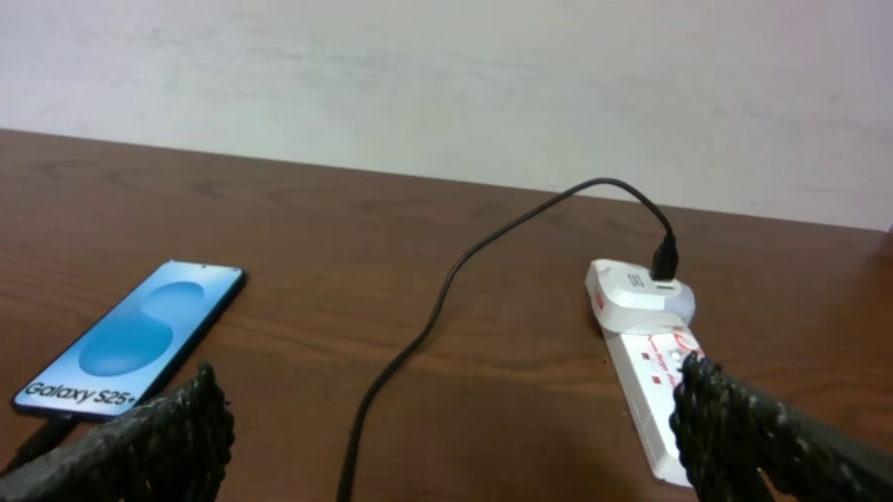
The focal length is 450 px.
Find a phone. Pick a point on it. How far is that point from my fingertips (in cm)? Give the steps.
Where the fingertips would meet: at (441, 415), depth ≈ 9.5 cm
Phone: at (119, 363), depth ≈ 28.9 cm
Forward = object depth - fingertip depth = 28.9 - 9.5 = 19.4 cm
Right of the fingertips ≈ -20.8 cm
Down from the fingertips ≈ 3.9 cm
Distance = sqrt(forward^2 + right^2 + down^2) = sqrt(19.4^2 + (-20.8)^2 + 3.9^2) = 28.7 cm
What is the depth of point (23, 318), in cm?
33.4
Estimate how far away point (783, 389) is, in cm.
33.1
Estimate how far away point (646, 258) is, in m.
0.47
